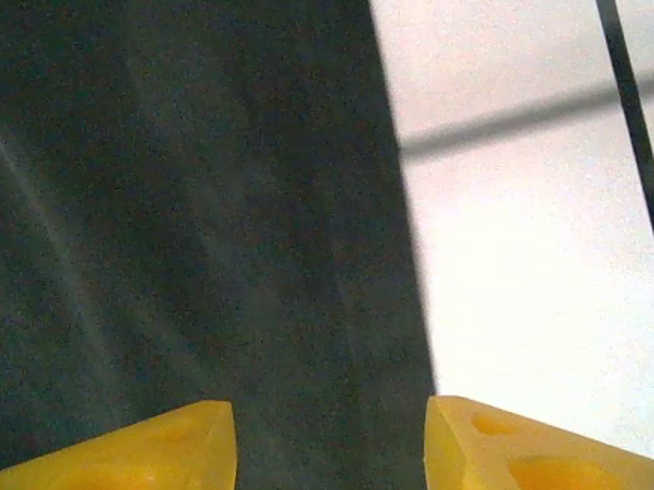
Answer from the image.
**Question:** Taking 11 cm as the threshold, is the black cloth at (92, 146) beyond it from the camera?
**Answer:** Yep

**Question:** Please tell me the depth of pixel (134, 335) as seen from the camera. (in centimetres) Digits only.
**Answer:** 19.7

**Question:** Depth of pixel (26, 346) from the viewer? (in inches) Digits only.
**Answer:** 8.5

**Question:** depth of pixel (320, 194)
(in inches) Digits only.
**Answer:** 6.5

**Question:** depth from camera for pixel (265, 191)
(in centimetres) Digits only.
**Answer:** 17.3

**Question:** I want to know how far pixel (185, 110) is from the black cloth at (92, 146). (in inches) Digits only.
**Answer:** 1.5

